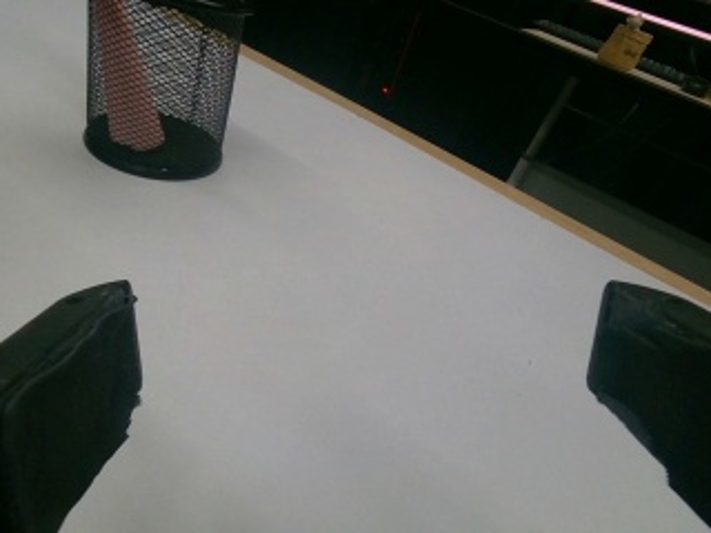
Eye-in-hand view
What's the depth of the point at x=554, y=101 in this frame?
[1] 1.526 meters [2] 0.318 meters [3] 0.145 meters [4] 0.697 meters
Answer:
[1]
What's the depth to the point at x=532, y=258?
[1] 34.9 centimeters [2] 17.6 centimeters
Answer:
[1]
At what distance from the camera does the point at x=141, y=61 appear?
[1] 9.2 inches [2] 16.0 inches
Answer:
[1]
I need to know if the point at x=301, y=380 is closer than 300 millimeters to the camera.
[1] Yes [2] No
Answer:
[1]
